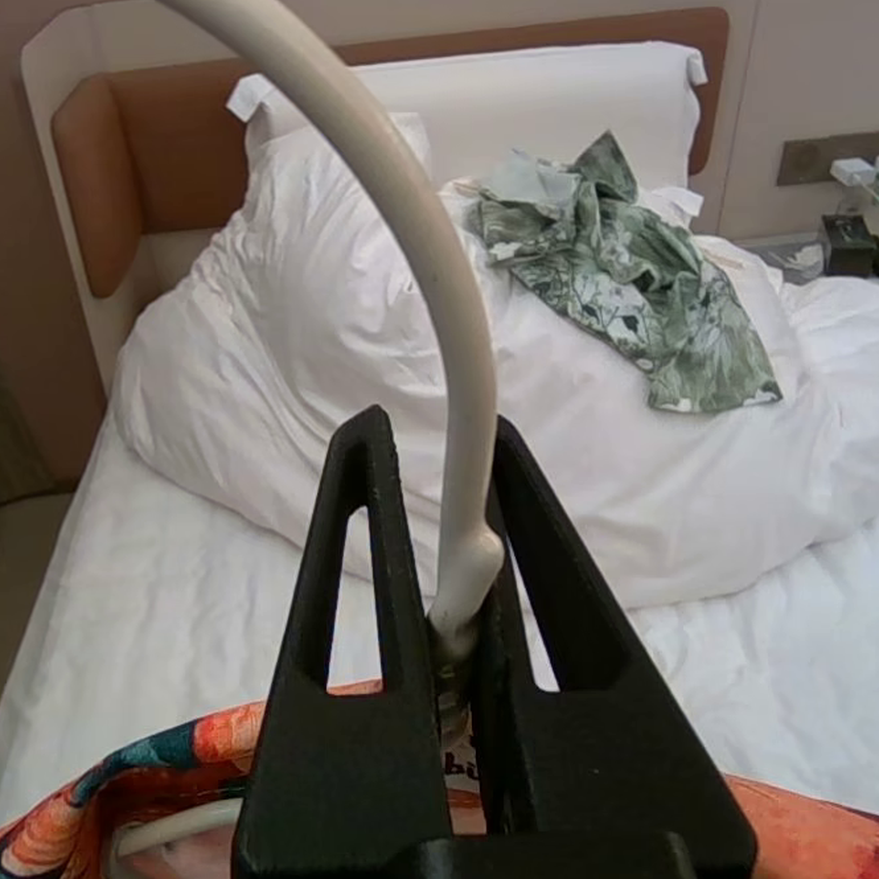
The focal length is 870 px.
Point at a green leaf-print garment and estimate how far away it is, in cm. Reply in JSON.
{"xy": [623, 265], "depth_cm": 96.8}
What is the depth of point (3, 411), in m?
2.085
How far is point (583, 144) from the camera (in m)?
1.434
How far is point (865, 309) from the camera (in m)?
1.246
